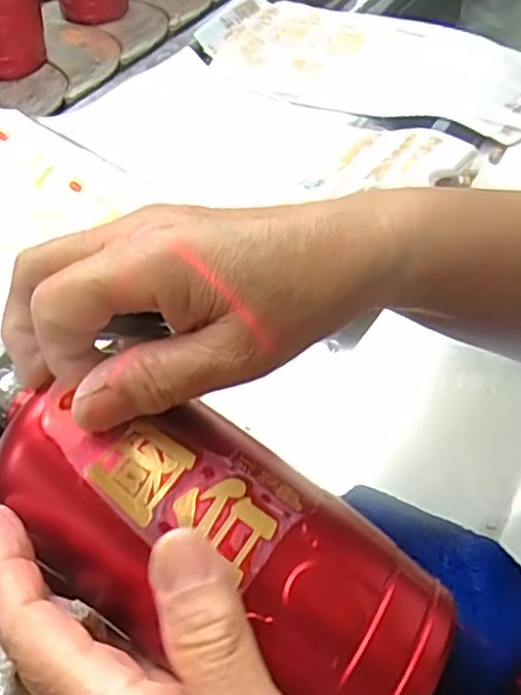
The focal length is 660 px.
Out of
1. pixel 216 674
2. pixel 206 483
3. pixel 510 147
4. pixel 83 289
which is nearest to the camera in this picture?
pixel 216 674

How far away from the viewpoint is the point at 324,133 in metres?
0.584

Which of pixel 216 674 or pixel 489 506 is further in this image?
pixel 489 506

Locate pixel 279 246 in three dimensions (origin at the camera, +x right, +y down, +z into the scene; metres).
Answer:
(0.006, -0.032, 0.207)

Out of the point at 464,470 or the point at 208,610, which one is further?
the point at 464,470

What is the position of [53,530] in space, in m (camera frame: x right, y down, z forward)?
(-0.072, 0.063, 0.225)

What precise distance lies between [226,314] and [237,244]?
0.87 inches

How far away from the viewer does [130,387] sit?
21.0cm

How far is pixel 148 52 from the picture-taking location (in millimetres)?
654

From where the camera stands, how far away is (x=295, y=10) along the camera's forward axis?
27.46 inches

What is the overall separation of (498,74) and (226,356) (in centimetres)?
49.0

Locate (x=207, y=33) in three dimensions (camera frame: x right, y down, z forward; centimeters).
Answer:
(-5.5, -32.0, 65.3)

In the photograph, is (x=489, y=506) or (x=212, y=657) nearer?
(x=212, y=657)

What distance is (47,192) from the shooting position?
0.454 m

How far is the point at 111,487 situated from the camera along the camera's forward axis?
0.210 metres

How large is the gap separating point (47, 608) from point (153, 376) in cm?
7.6

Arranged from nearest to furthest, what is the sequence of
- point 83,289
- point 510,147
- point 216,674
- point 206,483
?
point 216,674 → point 83,289 → point 206,483 → point 510,147

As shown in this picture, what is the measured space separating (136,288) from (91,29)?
2.011 ft

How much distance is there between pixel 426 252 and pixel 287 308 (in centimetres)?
5.6

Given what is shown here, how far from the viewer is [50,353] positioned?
211mm

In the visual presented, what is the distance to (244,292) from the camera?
0.200 meters

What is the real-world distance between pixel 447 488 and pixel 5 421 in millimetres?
411

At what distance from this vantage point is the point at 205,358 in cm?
20.7
